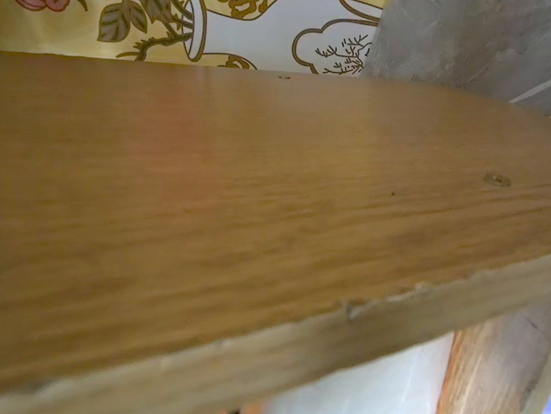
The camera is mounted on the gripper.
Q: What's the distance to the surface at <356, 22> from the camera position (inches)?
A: 16.2 in
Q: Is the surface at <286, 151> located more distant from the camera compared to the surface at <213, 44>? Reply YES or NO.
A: NO
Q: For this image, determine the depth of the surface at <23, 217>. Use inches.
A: 2.9 in
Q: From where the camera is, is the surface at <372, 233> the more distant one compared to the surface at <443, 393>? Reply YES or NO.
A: NO
